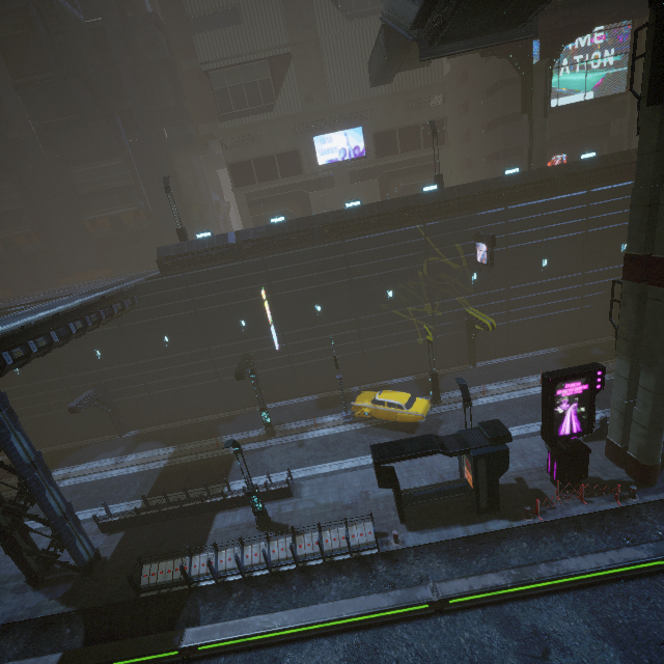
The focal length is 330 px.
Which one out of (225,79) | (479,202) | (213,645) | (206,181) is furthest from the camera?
(206,181)

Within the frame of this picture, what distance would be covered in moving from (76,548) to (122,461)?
9667mm

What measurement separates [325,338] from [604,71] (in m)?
35.7

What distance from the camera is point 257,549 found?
14.9 meters

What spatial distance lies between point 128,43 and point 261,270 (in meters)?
30.7

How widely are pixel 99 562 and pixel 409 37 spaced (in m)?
29.5

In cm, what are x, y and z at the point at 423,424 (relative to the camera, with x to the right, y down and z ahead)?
(602, 608, 2175)

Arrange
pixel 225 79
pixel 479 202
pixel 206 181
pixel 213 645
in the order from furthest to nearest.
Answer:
pixel 206 181 → pixel 225 79 → pixel 479 202 → pixel 213 645

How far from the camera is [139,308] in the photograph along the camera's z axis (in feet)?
82.8

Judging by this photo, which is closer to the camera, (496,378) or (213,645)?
(213,645)

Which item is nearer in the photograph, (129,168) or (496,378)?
(496,378)

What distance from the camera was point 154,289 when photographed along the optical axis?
24625 millimetres

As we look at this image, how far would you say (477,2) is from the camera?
1240 cm

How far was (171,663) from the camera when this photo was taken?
509 inches

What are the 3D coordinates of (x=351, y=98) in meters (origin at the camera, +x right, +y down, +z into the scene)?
(1.98, -24.16, 34.28)

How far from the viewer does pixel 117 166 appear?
34.8 metres

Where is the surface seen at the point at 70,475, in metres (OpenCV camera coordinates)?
(-18.96, 10.40, 24.03)

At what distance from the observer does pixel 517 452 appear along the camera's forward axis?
59.2 ft

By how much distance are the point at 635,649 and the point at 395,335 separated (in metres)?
19.4

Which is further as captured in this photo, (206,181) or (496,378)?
(206,181)

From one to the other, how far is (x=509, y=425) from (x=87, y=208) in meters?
44.7

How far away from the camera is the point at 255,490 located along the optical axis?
15.8m

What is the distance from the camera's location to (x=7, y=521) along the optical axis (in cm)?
1528
